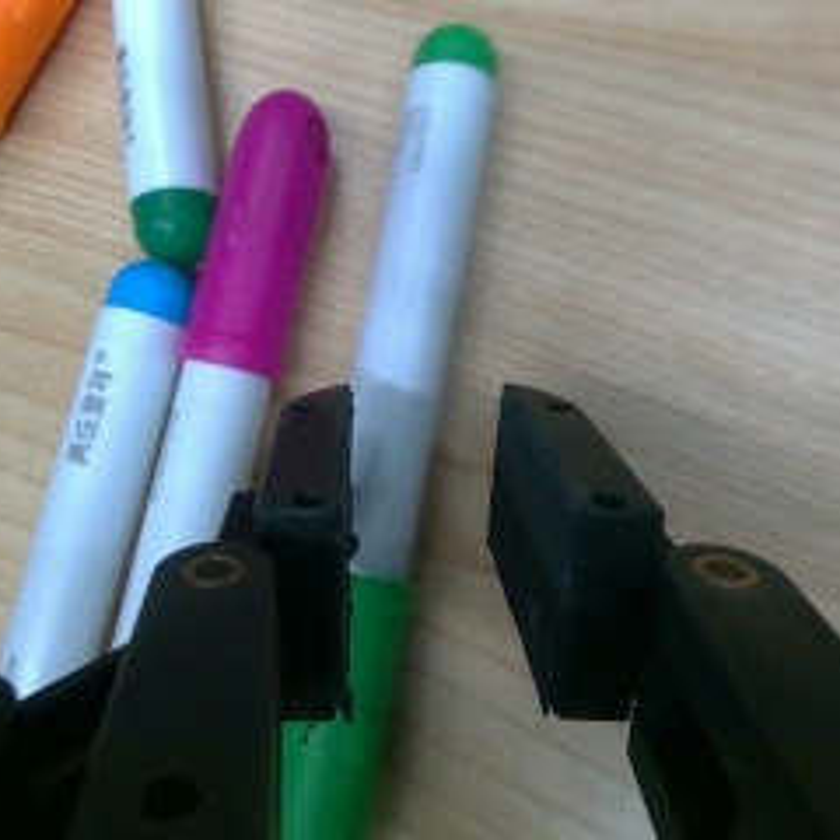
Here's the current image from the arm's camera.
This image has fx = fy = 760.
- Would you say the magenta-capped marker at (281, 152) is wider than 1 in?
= no
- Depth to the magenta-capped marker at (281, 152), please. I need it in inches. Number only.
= 4.7
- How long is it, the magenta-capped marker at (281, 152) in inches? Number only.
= 1.8
